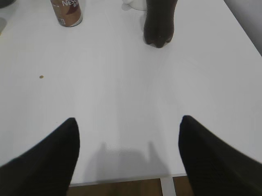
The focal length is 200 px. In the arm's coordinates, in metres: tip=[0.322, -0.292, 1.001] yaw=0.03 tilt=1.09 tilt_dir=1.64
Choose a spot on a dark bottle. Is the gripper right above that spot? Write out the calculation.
Dark bottle: at (159, 22)
Where the gripper would land: (140, 193)
Gap right in the image ~ 0.050 m
Gap up in the image ~ 0.254 m
Image right, in the arm's axes = (cos(yaw), sin(yaw)) = (cos(0.03), sin(0.03)) = (1.000, 0.030)
Image up, in the arm's axes = (-sin(yaw), cos(yaw)) = (-0.030, 1.000)
Move = gap right * image right + gap up * image up = 0.050 * (1.000, 0.030) + 0.254 * (-0.030, 1.000) = (0.042, 0.256) m
Goal = tip + move = (0.322, -0.292) + (0.042, 0.256) = (0.364, -0.036) m
Distance to move = sqrt(0.042**2 + 0.256**2) = 0.259 m
Lined up (within 0.02 m)? 0.259 >= 0.02, so no
